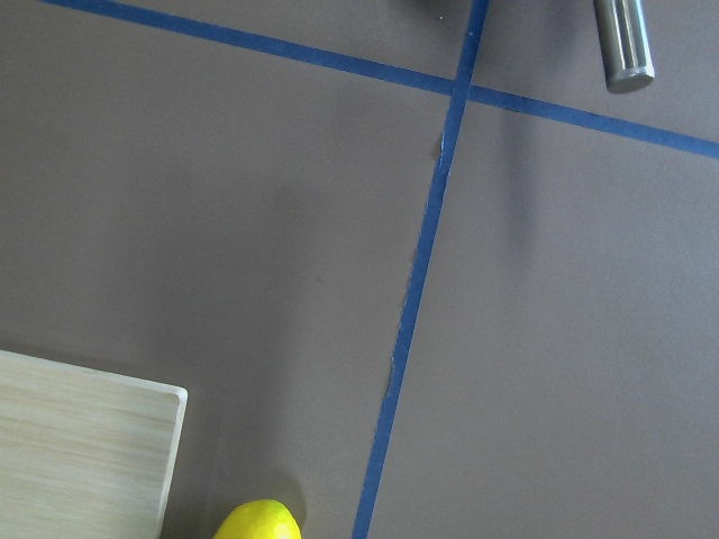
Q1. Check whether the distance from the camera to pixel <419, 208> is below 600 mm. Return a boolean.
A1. true

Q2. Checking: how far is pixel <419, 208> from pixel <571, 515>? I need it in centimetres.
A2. 23.0 cm

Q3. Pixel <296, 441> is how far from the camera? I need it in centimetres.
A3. 34.1 cm

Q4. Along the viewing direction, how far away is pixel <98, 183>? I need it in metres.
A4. 0.333 m

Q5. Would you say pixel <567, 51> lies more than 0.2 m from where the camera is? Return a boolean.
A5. true

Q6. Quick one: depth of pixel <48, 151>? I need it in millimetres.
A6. 331 mm

